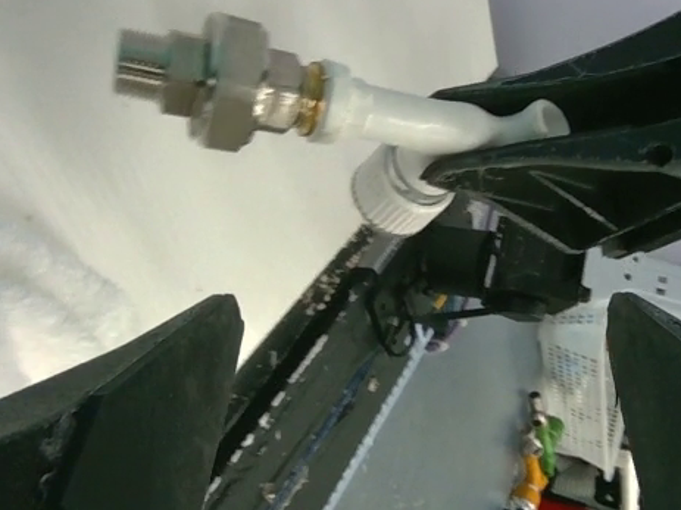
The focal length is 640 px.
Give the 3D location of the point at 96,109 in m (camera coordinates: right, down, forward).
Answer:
(-0.111, -0.067, 0.306)

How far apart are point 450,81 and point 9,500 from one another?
23.17 inches

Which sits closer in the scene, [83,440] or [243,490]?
[83,440]

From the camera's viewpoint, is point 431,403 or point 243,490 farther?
point 431,403

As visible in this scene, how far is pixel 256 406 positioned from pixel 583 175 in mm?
276

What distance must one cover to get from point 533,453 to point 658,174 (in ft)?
2.487

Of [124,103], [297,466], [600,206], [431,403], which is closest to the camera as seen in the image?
[600,206]

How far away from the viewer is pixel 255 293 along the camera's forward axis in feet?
1.343

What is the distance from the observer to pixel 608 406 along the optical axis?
92.0 cm

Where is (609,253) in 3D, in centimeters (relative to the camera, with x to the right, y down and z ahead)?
(11.3, 0.0, 25.4)

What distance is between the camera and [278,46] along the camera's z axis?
402mm

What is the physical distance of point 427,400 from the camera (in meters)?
0.630

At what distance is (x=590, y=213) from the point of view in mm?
233

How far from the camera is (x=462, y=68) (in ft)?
2.059

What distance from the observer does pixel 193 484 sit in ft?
0.408

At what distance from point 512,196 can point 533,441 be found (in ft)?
2.393

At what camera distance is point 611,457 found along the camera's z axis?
3.251 feet

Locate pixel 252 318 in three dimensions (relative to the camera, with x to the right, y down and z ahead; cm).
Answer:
(-5.3, 3.9, 41.0)

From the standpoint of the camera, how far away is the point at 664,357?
10.5cm

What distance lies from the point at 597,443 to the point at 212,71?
3.232 feet

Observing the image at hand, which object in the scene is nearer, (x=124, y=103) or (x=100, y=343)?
(x=100, y=343)

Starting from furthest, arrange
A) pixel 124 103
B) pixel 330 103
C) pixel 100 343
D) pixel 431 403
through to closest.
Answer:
pixel 431 403
pixel 124 103
pixel 100 343
pixel 330 103

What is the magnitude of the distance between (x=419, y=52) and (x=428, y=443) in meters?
0.382
